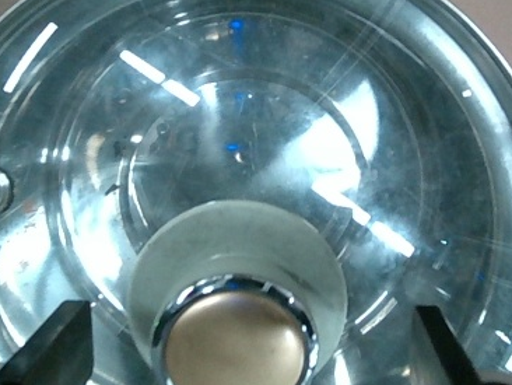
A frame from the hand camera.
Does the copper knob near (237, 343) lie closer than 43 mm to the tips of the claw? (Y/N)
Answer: Y.
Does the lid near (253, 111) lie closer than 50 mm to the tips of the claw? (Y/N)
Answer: N.
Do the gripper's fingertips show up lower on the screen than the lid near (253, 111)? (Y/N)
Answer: Y.
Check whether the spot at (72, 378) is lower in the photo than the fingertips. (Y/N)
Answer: Y.
